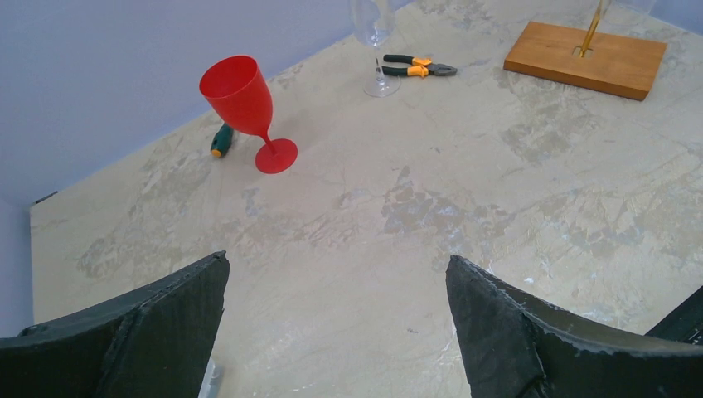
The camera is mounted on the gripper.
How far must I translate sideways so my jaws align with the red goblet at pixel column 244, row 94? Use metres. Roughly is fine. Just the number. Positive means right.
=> -0.13
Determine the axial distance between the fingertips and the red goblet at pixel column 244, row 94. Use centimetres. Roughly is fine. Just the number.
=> 32
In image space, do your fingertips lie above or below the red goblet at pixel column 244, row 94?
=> below
